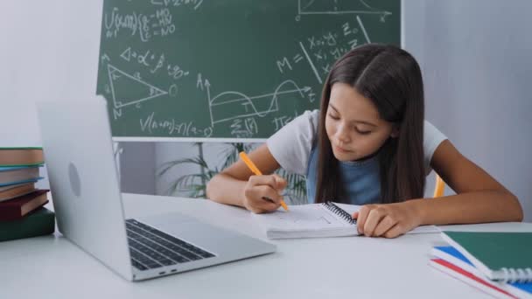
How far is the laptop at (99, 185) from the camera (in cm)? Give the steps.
Edges: (40, 102), (227, 262)
Actual size ≈ 36.0 cm
Size in pixels = sqrt((227 - 40)^2 + (262 - 102)^2) = 246 px
Focal length ≈ 480 px
Distance from the camera = focal length * actual size / size in pixels = 480 * 36.0 / 246 = 70.2 cm
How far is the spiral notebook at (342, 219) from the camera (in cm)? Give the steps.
Edges: (266, 236), (437, 229)
Actual size ≈ 33.2 cm
Size in pixels = sqrt((437 - 266)^2 + (236 - 229)^2) = 171 px
Distance from the camera = focal length * actual size / size in pixels = 480 * 33.2 / 171 = 93.2 cm
